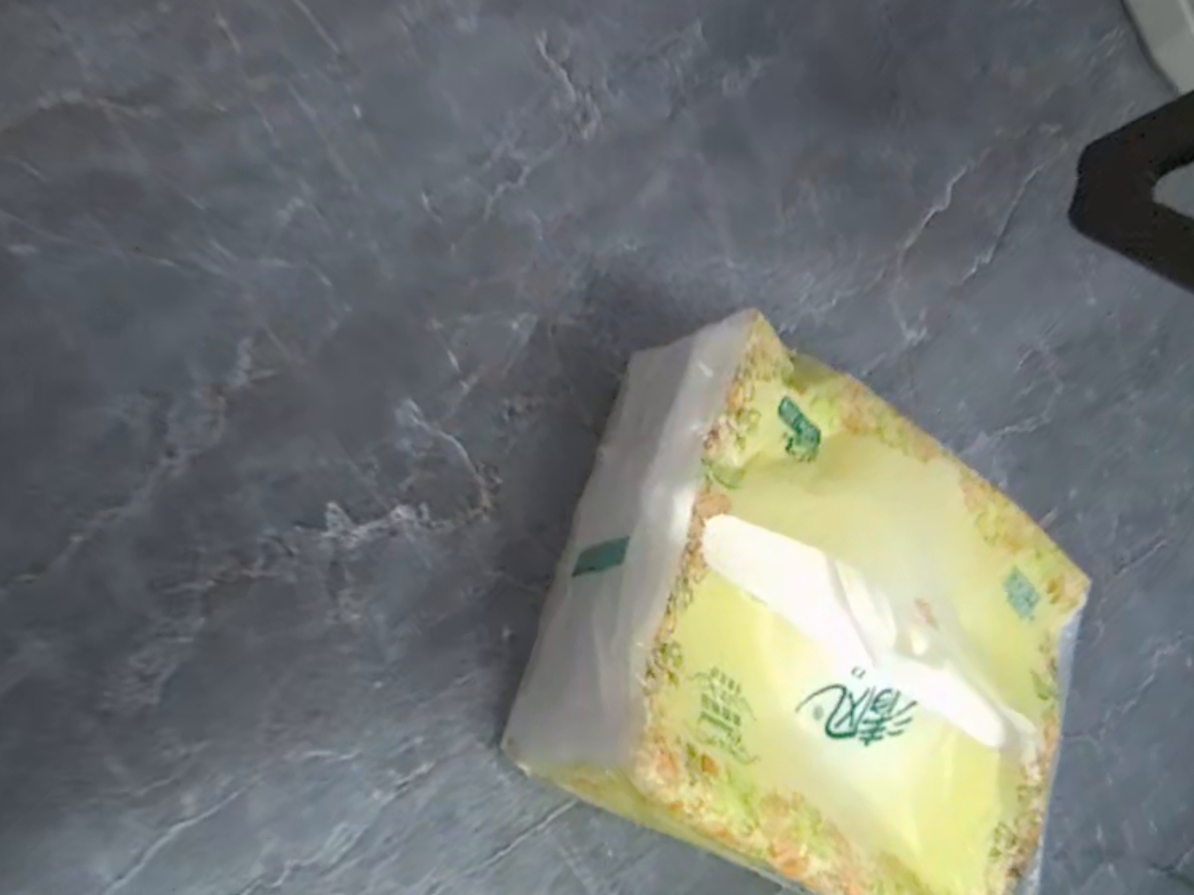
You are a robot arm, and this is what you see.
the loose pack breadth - 125 mm.
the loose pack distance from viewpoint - 211 mm.
